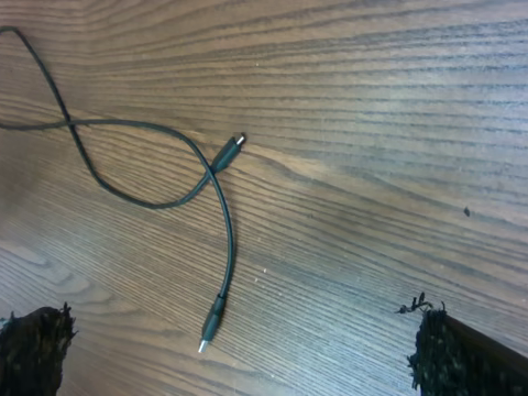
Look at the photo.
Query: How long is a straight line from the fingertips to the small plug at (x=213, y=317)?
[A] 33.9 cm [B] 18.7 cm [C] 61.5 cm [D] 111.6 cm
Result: B
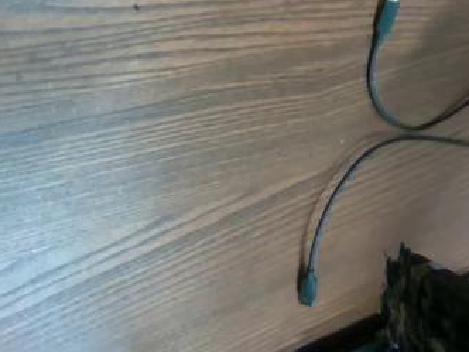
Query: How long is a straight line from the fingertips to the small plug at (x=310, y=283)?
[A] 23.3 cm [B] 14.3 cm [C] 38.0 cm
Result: C
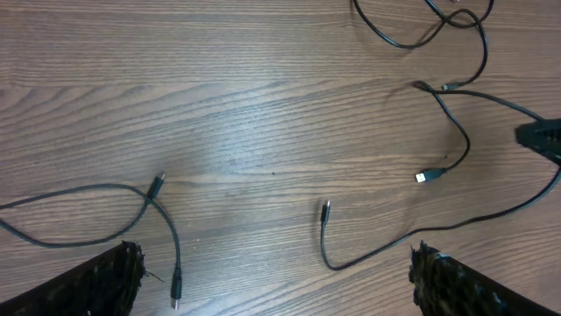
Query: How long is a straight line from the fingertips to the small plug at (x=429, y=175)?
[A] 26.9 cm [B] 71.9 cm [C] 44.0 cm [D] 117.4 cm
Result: C
